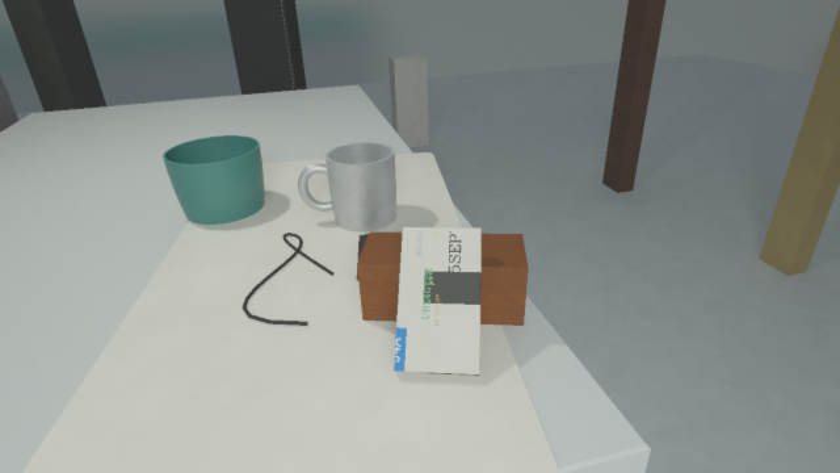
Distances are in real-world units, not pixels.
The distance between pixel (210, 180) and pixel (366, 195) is 0.163 meters.
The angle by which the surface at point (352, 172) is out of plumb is 0°.
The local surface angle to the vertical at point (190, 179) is 3°.
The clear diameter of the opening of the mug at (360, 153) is 0.063 meters.
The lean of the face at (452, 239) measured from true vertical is 47°.
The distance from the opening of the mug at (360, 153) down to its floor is 0.064 meters.
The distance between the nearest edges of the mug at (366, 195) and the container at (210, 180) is 0.061 meters.
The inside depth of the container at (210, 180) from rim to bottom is 0.067 meters.
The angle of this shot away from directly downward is 62°.
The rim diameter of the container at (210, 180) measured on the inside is 0.094 meters.
